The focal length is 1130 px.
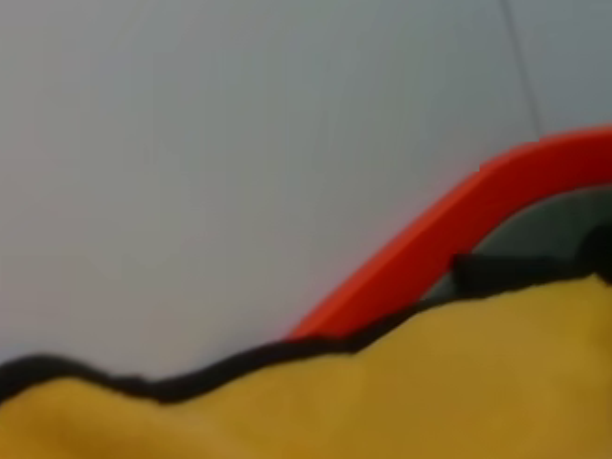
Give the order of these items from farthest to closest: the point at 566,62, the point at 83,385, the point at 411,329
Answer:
1. the point at 566,62
2. the point at 411,329
3. the point at 83,385

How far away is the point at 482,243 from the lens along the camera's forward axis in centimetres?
45.2

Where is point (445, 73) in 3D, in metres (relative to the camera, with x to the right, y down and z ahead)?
(0.056, -0.063, 0.453)

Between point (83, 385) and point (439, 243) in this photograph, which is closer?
point (83, 385)

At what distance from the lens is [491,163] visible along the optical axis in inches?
18.56

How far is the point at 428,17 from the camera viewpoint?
444mm

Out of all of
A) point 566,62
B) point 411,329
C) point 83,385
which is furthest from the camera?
point 566,62

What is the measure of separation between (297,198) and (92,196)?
8.4 centimetres

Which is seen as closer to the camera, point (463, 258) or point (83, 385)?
point (83, 385)

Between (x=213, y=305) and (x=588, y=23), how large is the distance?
0.910ft

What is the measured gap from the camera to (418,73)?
440mm

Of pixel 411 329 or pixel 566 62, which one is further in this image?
pixel 566 62

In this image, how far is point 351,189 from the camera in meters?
0.409

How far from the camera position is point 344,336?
391mm

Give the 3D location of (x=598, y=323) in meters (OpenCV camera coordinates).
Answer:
(0.095, 0.031, 0.367)

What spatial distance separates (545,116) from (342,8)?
14.9cm

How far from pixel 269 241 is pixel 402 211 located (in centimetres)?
7.5

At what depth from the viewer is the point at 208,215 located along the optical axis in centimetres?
35.7

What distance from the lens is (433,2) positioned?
0.447 metres

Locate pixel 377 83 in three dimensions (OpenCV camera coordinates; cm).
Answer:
(2.7, -5.5, 42.1)

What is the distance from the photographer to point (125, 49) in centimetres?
33.3

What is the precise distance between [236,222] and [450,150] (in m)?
0.125
